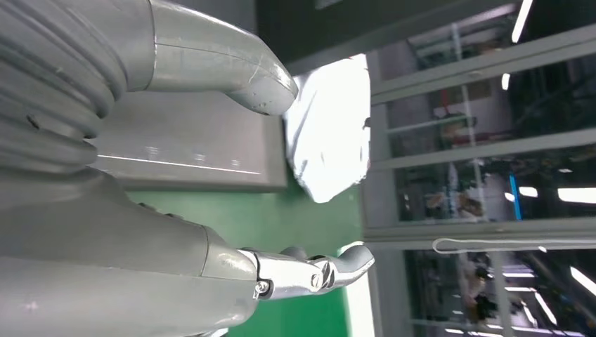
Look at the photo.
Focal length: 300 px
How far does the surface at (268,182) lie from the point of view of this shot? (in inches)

Maybe 16.2 in.

